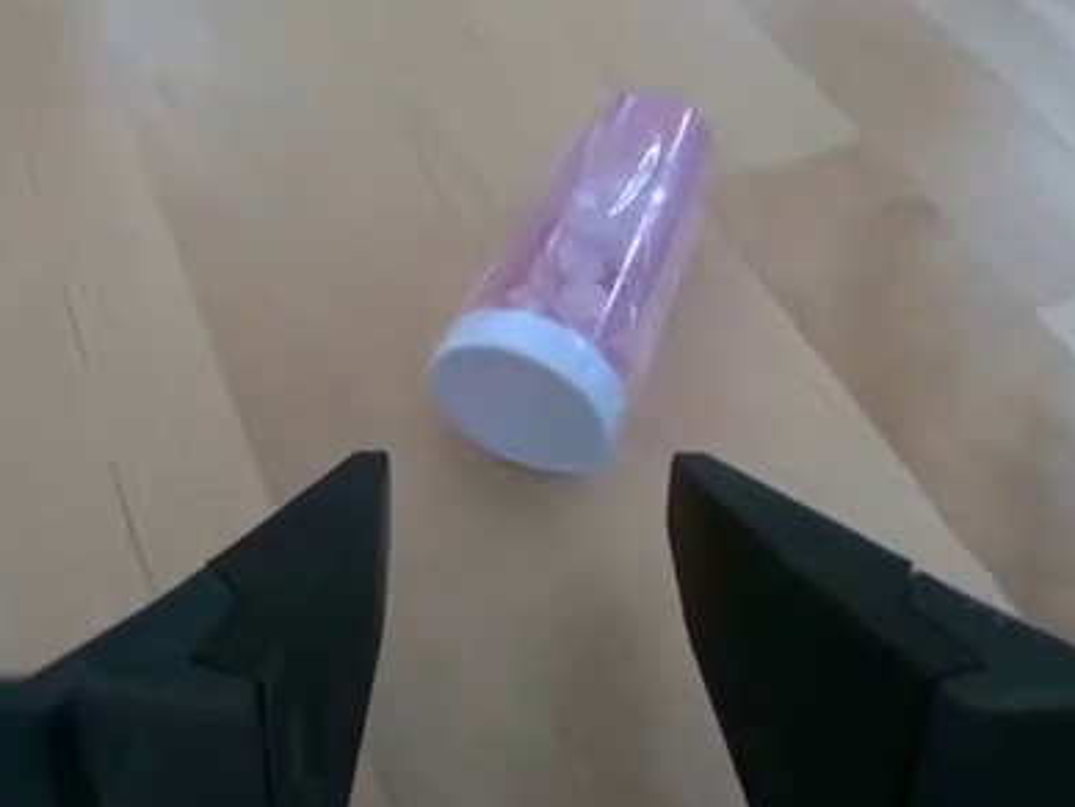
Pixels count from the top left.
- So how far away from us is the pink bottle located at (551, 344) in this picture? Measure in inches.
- 4.6 inches
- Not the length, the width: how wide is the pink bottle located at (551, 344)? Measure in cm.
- 2.5 centimeters
